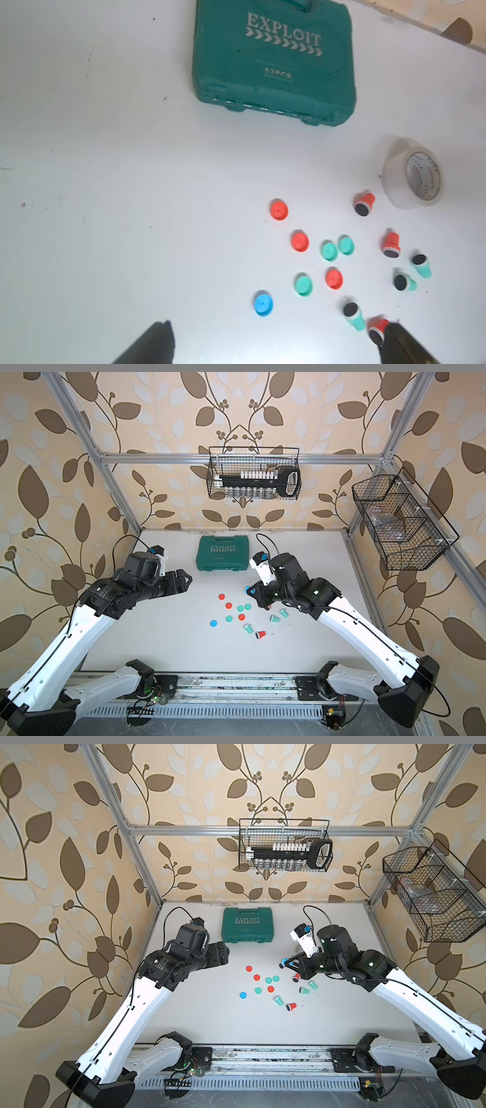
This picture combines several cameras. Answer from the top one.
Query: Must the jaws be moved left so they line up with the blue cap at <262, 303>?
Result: Yes.
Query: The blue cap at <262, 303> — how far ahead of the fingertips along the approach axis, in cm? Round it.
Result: 19 cm.
